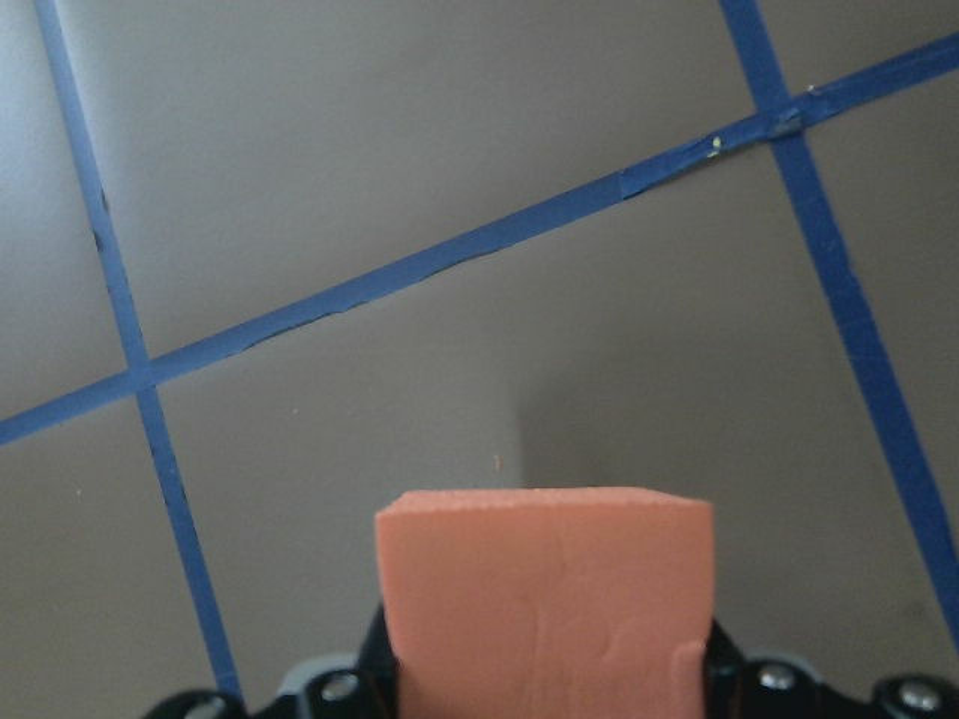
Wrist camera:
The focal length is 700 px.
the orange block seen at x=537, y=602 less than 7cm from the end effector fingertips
yes
